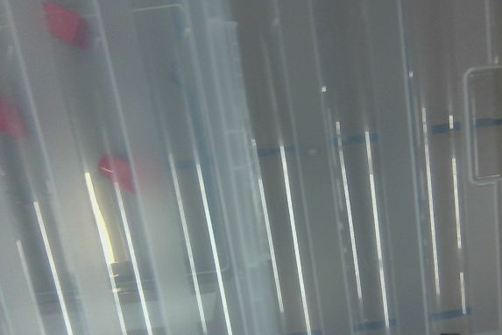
- Could you tell me the width of the red block seen at (67,24)?
- ~2.1 centimetres
- Next: overall length of the red block seen at (67,24).
- ~3.1 centimetres
- What's the distance from my viewpoint to the red block seen at (67,24)?
- ~28.5 centimetres
